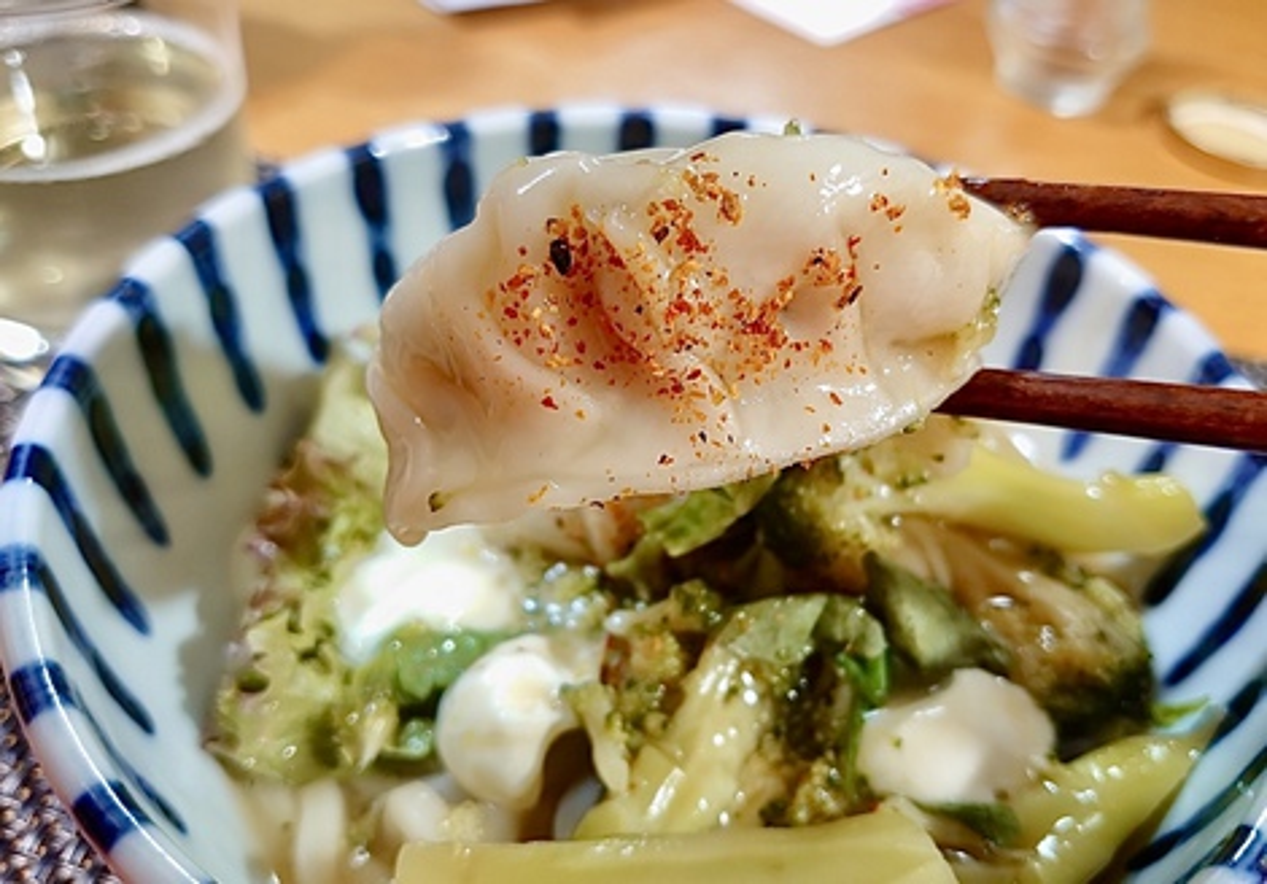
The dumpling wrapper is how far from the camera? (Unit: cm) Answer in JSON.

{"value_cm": 23.6}

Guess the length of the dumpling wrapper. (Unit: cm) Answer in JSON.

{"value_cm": 7.9}

